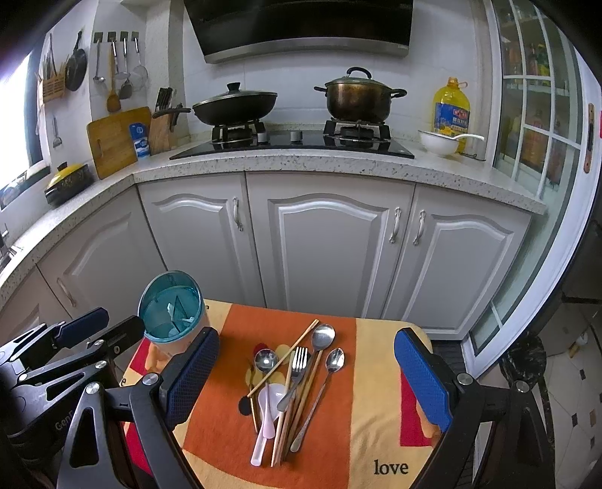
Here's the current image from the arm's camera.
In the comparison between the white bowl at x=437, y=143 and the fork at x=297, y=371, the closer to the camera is the fork.
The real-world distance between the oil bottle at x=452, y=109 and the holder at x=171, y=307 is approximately 1112 mm.
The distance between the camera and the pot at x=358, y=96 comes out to 560 mm.
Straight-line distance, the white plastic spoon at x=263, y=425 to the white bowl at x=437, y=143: 830 mm.
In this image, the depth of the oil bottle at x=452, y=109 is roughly 625 mm.
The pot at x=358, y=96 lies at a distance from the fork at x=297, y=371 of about 749 mm.
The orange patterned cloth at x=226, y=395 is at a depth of 327 mm.
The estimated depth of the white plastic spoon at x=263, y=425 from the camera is 279 mm.
